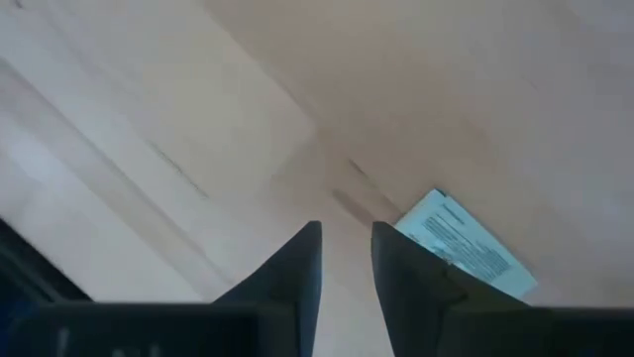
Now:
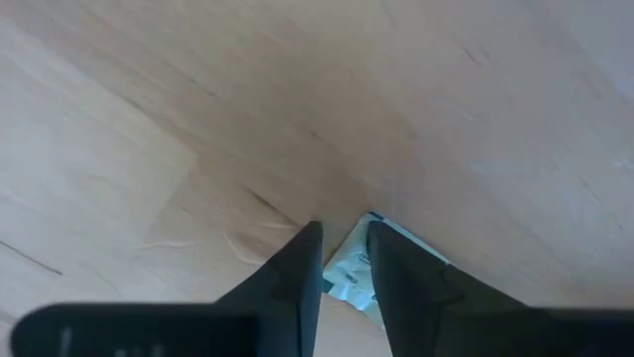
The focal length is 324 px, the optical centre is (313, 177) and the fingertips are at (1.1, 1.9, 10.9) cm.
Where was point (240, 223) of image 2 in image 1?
[341, 184]
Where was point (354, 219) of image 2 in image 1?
[424, 191]
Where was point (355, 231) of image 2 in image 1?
[423, 201]
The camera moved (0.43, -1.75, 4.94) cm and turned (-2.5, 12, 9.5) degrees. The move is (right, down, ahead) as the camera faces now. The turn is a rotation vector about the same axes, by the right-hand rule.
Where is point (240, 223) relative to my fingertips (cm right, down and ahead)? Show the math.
Match in image 1: (341, 184)
Lens distortion: small
Without the rotation = (341, 184) rotated by (2.5, -12, -9.5) degrees = (273, 171)
Parallax in y = 171 - 223 = -52 px
Pixels from centre = 171 - 177 = -6 px
Depth = (focal length * move down - pixels from centre * move ahead) / parallax = (324 * (-1.75) - (-6) * 4.94) / (-52) = (-567 - (-29.64)) / (-52) = -537.36 / (-52) = 10.3 cm
Right of the camera = (x - centre x) * depth / focal length = (240 - 313) * 10.3 / 324 = -2.3 cm
Down from the camera = (y - centre y) * depth / focal length = (223 - 177) * 10.3 / 324 = 1.5 cm
From the fingertips = (right, down, depth) - fingertips = (-2.3, 1.5, 10.3) - (1.1, 1.9, 10.9) = (-3.4, -0.4, -0.6) cm
Between the fingers? maybe
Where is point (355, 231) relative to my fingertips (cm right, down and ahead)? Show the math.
Match in image 1: (423, 201)
Lens distortion: small
Without the rotation = (423, 201) rotated by (2.5, -12, -9.5) degrees = (353, 174)
Parallax in y = 174 - 231 = -57 px
Pixels from centre = 174 - 177 = -3 px
Depth = (focal length * move down - pixels from centre * move ahead) / parallax = (324 * (-1.75) - (-3) * 4.94) / (-57) = (-567 - (-14.82)) / (-57) = -552.18 / (-57) = 9.7 cm
Right of the camera = (x - centre x) * depth / focal length = (355 - 313) * 9.7 / 324 = 1.3 cm
Down from the camera = (y - centre y) * depth / focal length = (231 - 177) * 9.7 / 324 = 1.6 cm
From the fingertips = (right, down, depth) - fingertips = (1.3, 1.6, 9.7) - (1.1, 1.9, 10.9) = (0.2, -0.3, -1.2) cm
Between the fingers? yes
